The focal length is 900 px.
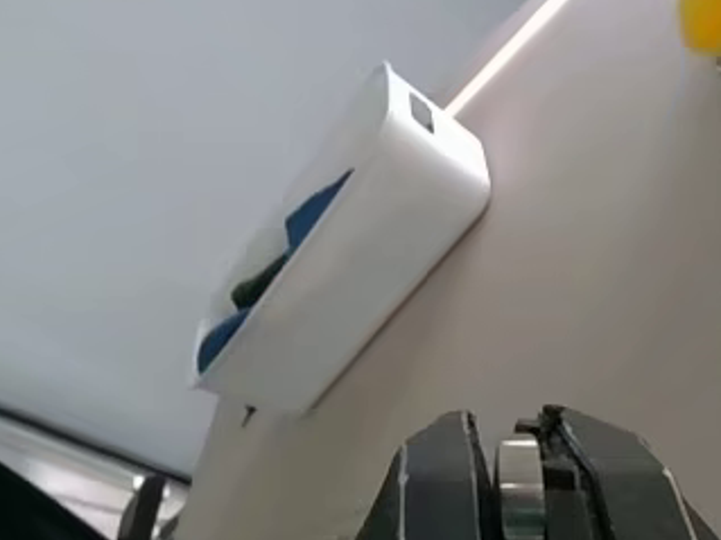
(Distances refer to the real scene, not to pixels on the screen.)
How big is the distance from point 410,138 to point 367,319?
0.132 m

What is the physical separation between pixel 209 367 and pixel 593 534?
58.8 cm

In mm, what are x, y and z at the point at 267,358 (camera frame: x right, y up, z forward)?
(-63, -62, 624)

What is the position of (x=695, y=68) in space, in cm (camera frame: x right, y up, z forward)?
(16.3, 9.7, 43.8)

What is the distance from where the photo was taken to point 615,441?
0.264 feet

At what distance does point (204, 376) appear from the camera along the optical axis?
2.100 feet

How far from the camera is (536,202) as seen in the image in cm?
51.9

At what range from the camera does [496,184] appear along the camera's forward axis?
577 millimetres

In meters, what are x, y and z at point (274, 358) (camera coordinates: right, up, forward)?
(-0.059, -0.062, 0.625)

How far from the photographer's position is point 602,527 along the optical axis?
0.069 metres

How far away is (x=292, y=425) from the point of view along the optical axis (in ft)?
2.268

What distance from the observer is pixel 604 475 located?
0.074 metres

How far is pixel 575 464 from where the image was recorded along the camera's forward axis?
78mm

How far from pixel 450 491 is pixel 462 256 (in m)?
0.503

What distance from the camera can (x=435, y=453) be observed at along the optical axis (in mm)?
78
